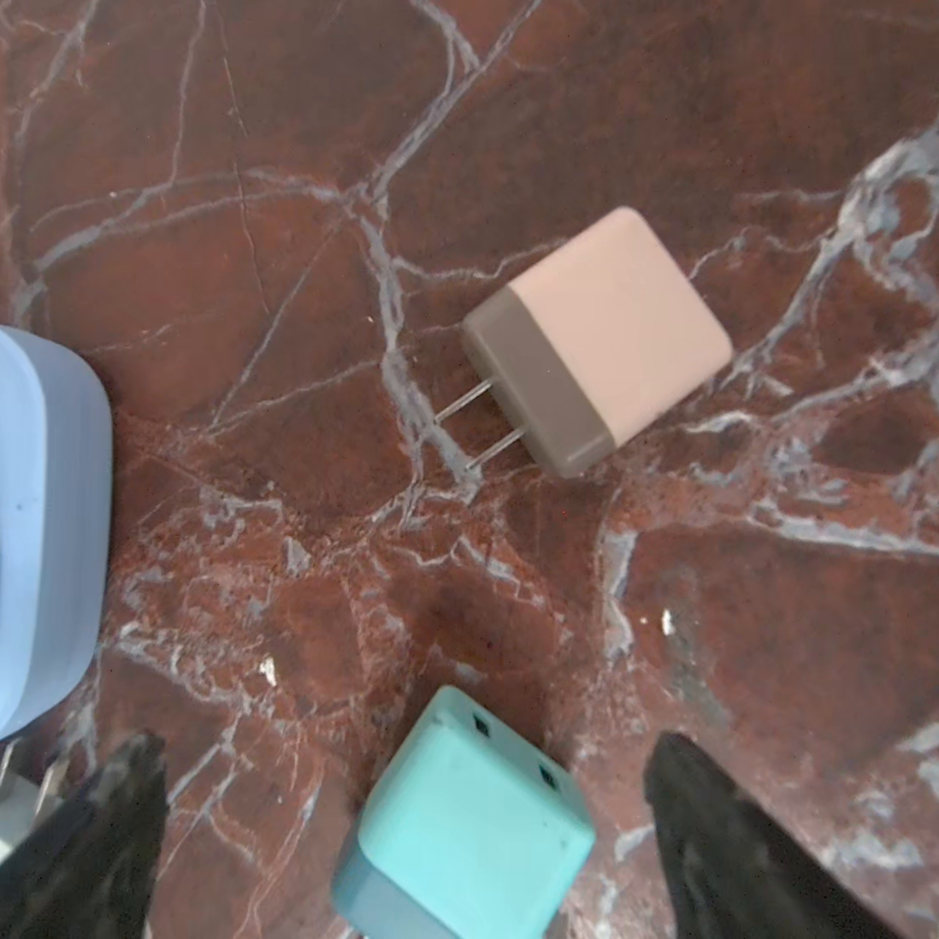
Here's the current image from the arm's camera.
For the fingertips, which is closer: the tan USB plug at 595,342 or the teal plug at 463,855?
teal plug
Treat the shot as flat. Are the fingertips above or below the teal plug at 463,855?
above
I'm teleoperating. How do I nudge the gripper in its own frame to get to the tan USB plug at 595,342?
1.7 inches to the right, then 1.9 inches up, then 2.2 inches forward
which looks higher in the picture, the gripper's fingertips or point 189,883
the gripper's fingertips
